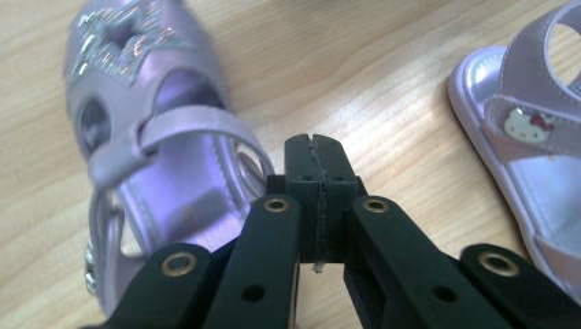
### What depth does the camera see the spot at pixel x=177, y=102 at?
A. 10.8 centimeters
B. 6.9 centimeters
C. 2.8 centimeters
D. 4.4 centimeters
A.

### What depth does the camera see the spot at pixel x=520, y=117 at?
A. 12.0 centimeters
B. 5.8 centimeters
A.

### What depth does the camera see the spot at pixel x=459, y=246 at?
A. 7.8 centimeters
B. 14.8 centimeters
B.

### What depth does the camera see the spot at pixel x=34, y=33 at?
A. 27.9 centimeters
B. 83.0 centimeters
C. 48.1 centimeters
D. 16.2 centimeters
D.

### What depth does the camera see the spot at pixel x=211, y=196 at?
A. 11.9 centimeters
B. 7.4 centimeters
A.

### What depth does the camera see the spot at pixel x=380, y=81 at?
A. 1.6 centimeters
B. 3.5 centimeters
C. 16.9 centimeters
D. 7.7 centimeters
C.

